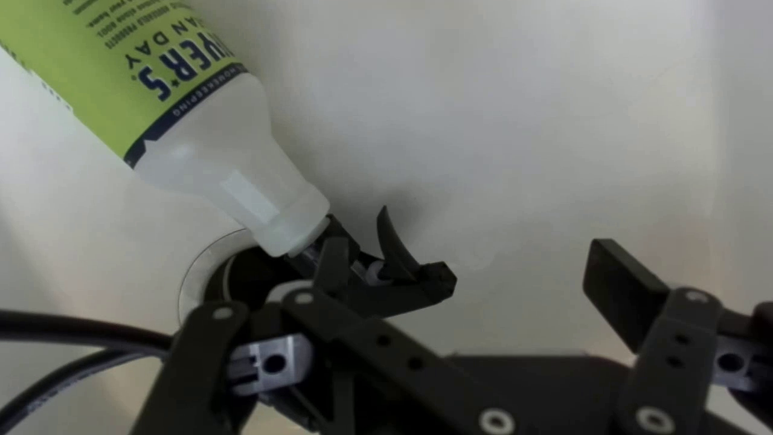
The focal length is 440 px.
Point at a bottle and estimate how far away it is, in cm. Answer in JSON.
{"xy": [127, 58], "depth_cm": 16.3}
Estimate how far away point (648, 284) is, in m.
0.13
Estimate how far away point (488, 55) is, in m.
0.24
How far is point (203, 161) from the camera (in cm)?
18.3
